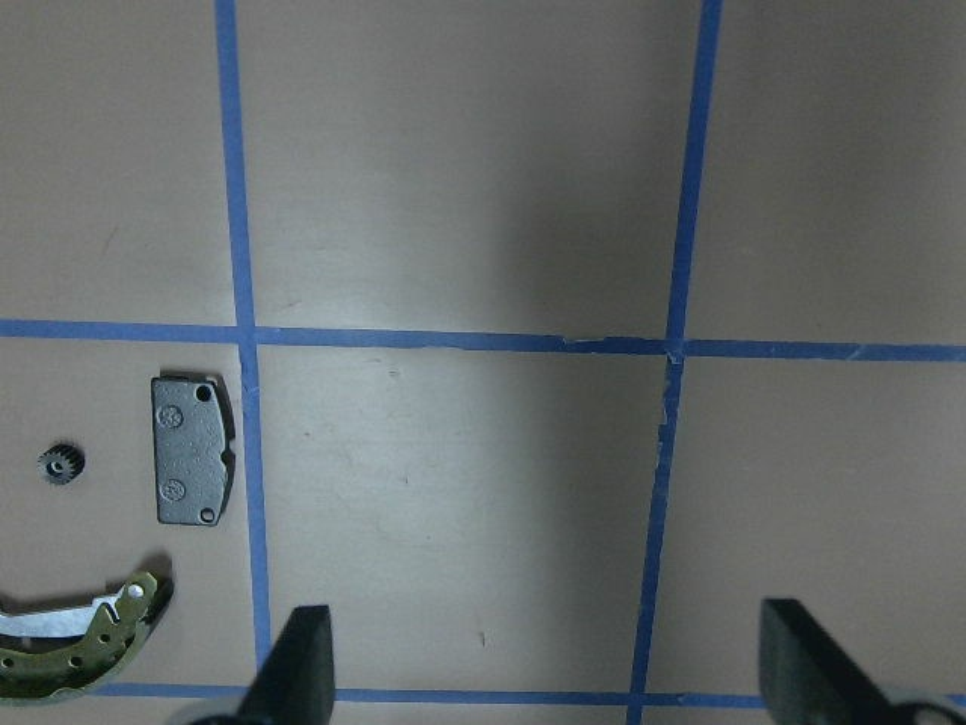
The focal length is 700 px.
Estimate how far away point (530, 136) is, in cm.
36.3
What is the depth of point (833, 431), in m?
0.410
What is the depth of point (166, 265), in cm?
37.8
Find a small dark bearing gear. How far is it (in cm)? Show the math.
Pixel: (58, 464)
Opposite edges: (61, 444), (61, 484)
Span in pixels = 484 - 444 = 40 px
Physical span ≈ 2.3 cm
Depth = focal length · physical span / span in pixels = 700 · 2.3 / 40 = 40.2 cm
